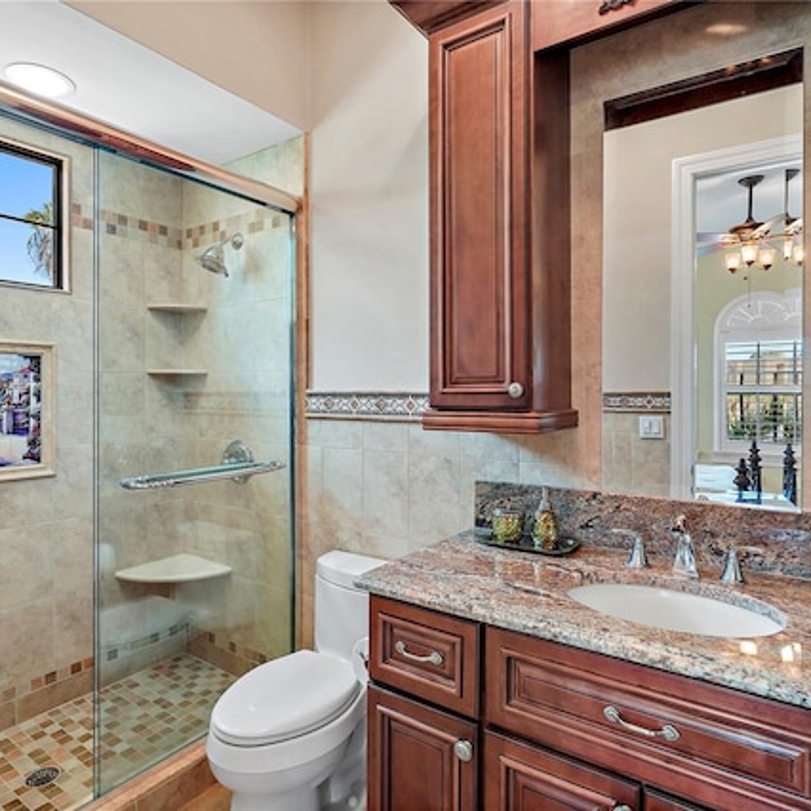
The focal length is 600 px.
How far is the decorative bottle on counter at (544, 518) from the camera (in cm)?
165.7
